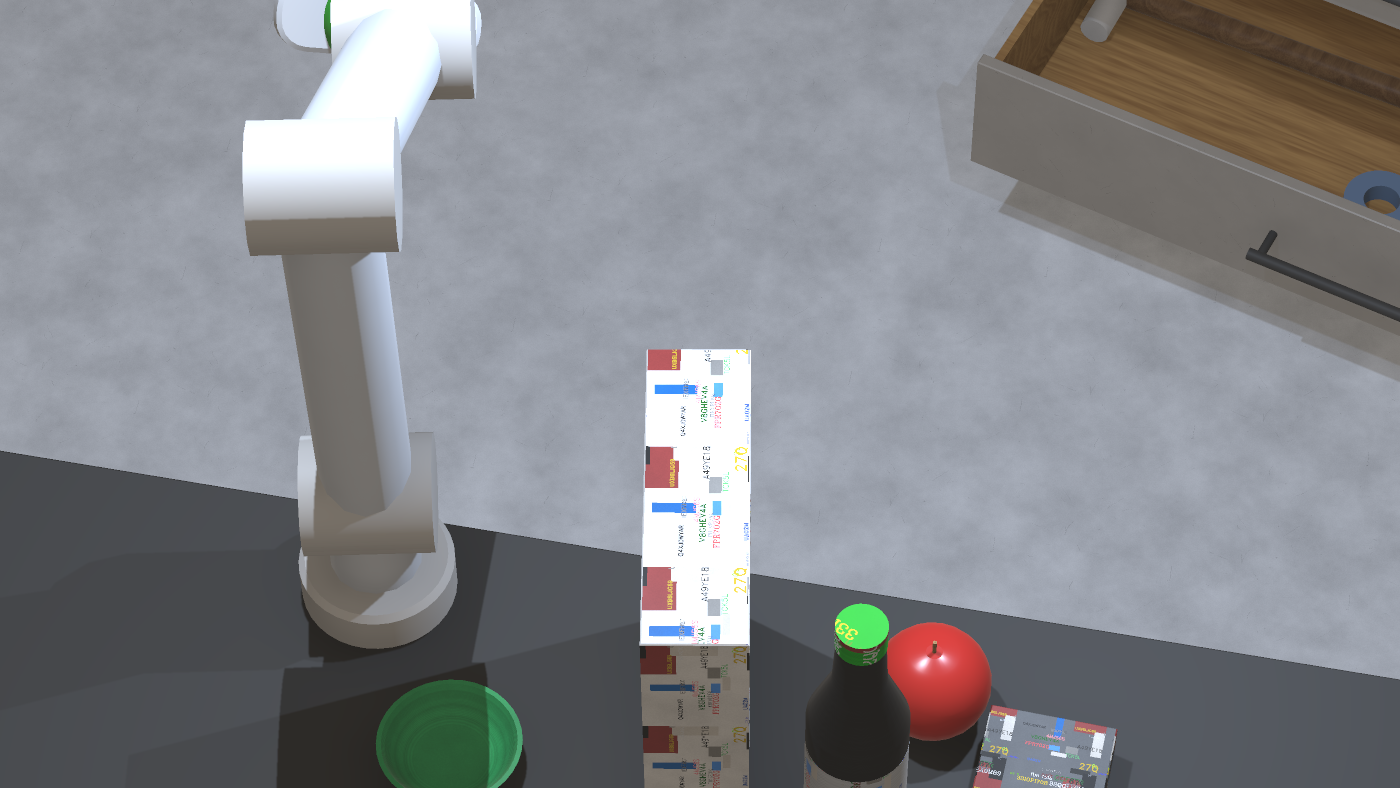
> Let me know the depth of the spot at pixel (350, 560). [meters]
Close to 2.55 m.
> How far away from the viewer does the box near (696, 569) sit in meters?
It's 2.29 m away.
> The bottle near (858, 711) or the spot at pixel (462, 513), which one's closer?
The bottle near (858, 711) is nearer.
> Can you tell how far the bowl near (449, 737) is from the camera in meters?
Roughly 2.54 m from the viewpoint.
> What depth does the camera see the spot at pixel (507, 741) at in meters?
2.53 m or so.
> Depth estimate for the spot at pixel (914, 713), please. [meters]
Depth: 2.50 m.
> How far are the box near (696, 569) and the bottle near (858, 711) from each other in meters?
About 0.14 m apart.
